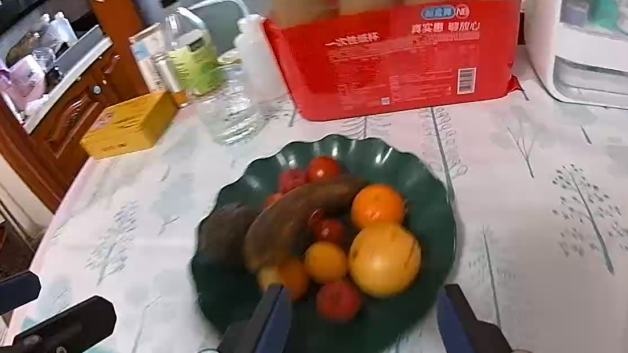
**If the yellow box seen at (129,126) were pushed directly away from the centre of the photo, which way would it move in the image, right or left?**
Left.

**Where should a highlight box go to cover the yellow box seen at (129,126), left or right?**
Left.

